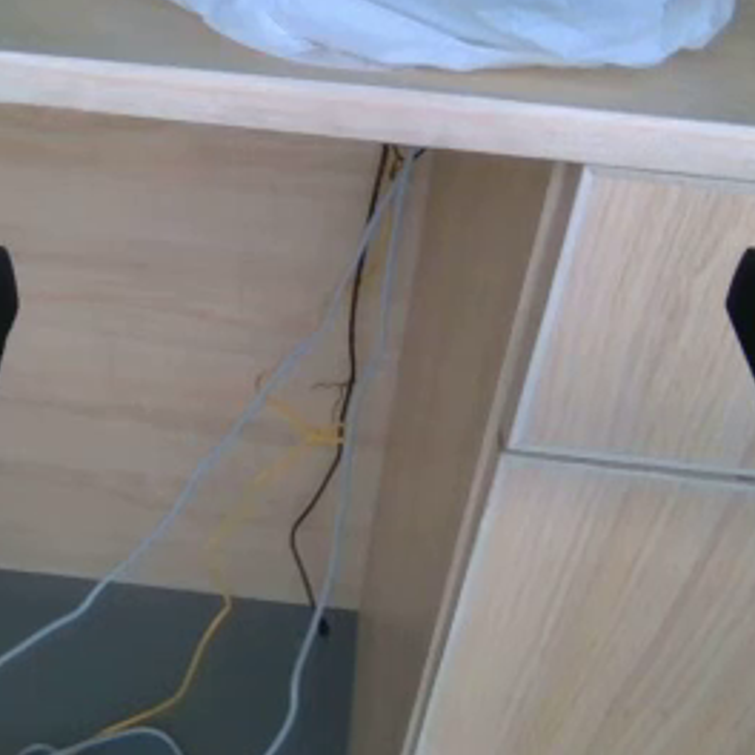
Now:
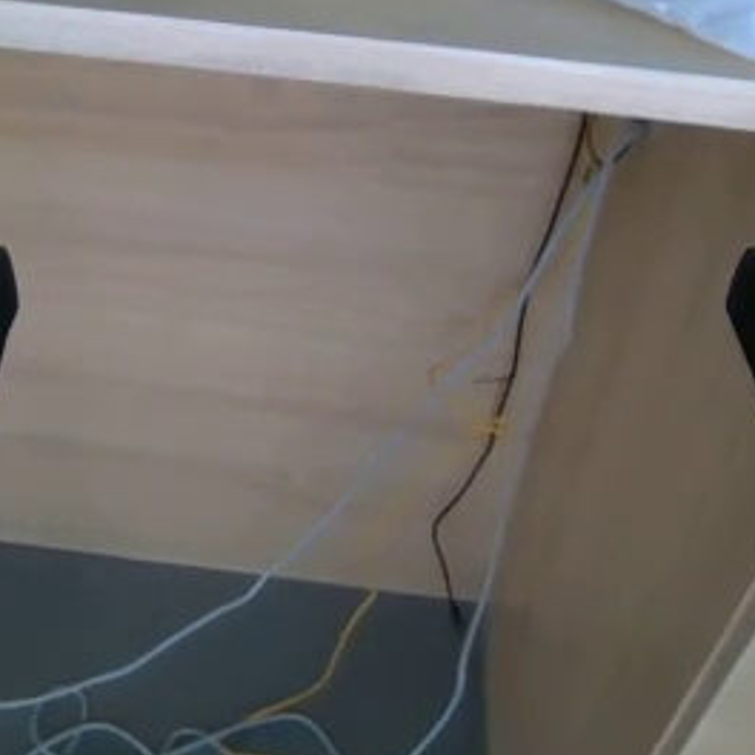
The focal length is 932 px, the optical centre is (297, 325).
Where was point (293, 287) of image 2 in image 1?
[119, 290]
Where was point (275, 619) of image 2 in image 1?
[121, 627]
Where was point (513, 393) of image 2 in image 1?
[352, 397]
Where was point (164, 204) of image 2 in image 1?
out of view
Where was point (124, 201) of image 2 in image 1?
out of view
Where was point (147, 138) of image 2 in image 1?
out of view
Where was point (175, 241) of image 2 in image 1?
out of view
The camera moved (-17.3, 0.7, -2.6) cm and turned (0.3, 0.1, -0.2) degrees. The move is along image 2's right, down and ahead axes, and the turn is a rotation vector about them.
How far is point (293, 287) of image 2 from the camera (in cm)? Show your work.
In image 1: (119, 290)
Lens distortion: small
With the camera's turn undone = (119, 290) rotated by (-0.3, -0.1, 0.2) degrees = (117, 294)
Parallax in x = 117 − 293 = -176 px
Pixels from centre = 117 − 297 = -180 px
Depth = (focal length × move right − pixels from centre × move ahead) / parallax = (932 × (-17.3) − (-180) × (-2.6)) / (-176) = (-16123.6 − 468) / (-176) = -16591.6 / (-176) = 94.3 cm
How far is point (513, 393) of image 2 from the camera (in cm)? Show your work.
In image 1: (352, 397)
Lens distortion: small
With the camera's turn undone = (352, 397) rotated by (-0.3, -0.1, 0.2) degrees = (350, 402)
Parallax in x = 350 − 513 = -163 px
Pixels from centre = 350 − 297 = 53 px
Depth = (focal length × move right − pixels from centre × move ahead) / parallax = (932 × (-17.3) − 53 × (-2.6)) / (-163) = (-16123.6 − (-137.8)) / (-163) = -15985.8 / (-163) = 98.1 cm
